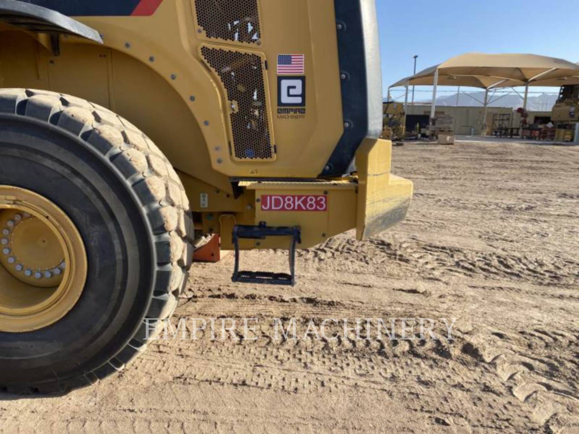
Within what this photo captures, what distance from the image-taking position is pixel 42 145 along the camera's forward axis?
7.08 feet

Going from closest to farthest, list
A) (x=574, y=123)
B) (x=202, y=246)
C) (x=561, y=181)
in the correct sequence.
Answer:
(x=202, y=246), (x=561, y=181), (x=574, y=123)

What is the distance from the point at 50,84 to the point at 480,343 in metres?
3.57

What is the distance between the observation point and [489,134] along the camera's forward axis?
4053 centimetres

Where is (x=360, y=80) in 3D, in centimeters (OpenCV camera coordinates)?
(47, -91, 281)

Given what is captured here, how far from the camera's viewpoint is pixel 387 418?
237cm

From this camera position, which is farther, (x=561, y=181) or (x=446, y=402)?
(x=561, y=181)

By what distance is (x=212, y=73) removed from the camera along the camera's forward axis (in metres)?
2.73

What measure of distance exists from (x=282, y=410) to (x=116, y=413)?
919 millimetres

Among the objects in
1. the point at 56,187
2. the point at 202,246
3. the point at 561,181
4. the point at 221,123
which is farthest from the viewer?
the point at 561,181

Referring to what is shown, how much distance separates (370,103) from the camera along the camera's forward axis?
289 cm

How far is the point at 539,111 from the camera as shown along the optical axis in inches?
1638

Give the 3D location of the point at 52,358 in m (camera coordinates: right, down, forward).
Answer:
(-1.29, 0.77, 2.29)

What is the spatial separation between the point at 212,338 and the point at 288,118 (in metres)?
1.68

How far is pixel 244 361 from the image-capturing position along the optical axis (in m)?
2.84

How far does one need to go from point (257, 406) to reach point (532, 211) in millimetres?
6865

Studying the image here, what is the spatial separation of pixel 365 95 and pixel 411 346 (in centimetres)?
181

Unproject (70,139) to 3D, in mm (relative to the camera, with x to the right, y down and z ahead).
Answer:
(-1118, -398, 2160)

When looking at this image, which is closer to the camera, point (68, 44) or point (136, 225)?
point (136, 225)

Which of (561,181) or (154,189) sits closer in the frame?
(154,189)

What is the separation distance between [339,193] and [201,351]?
146 cm

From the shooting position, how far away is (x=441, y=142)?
943 inches

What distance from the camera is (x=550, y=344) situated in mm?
3162
